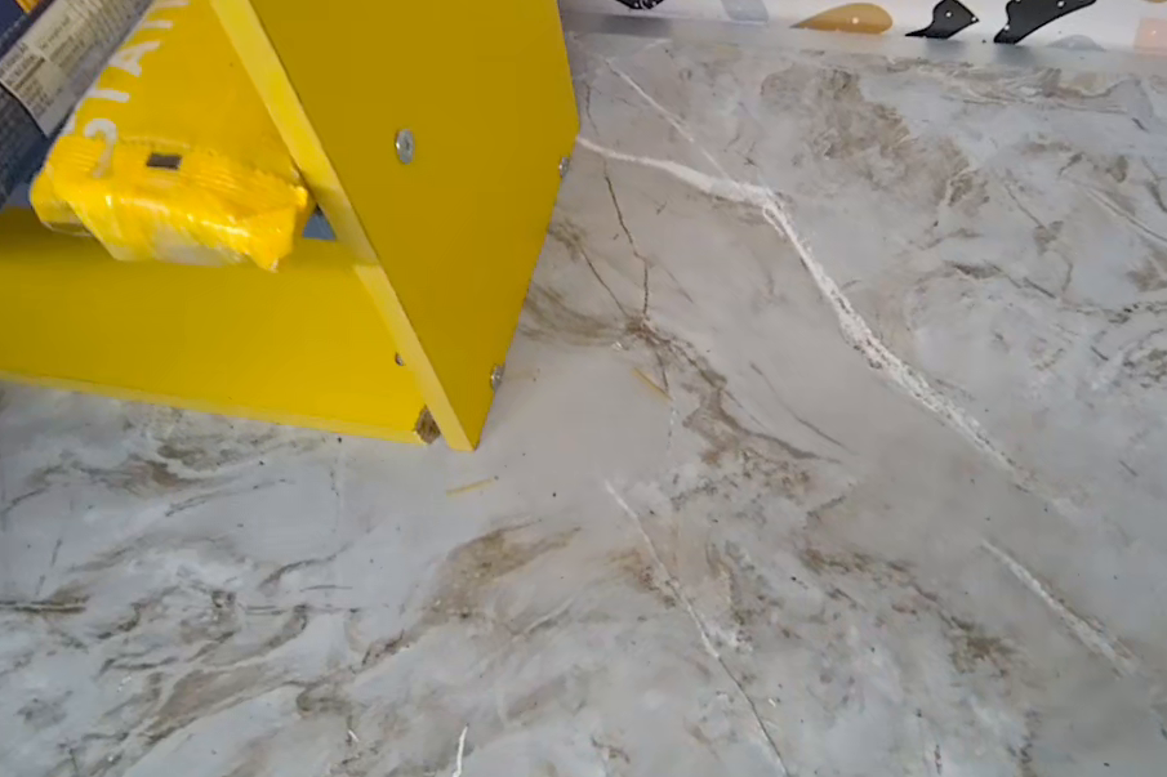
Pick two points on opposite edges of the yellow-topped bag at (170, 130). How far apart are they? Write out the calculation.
Real span ≈ 7.4 cm
Endpoints: (97, 80), (303, 222)
Span in the image = √((303 − 97)² + (222 − 80)²) = 250 px
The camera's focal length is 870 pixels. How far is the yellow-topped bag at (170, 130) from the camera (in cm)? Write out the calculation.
Distance from the camera = focal length × real span ÷ span in the image = 870 × 7.4 ÷ 250 = 25.8 cm
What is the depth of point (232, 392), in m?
0.408
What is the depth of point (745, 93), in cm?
49.3
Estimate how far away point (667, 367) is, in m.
0.407
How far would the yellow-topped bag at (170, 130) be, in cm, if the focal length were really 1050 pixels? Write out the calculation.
Distance from the camera = focal length × real span ÷ span in the image = 1050 × 7.4 ÷ 250 = 31.1 cm
